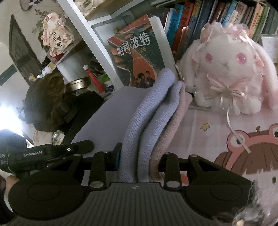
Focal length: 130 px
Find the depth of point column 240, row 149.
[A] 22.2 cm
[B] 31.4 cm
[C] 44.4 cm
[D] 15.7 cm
[D] 15.7 cm
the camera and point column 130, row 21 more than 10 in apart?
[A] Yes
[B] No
[A] Yes
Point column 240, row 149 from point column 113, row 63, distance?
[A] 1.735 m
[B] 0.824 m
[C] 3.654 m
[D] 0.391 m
[D] 0.391 m
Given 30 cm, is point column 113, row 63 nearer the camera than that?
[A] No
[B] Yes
[A] No
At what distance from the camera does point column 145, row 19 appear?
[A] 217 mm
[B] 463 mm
[A] 217 mm
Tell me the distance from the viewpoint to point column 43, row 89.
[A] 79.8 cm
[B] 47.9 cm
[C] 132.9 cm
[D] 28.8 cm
[B] 47.9 cm
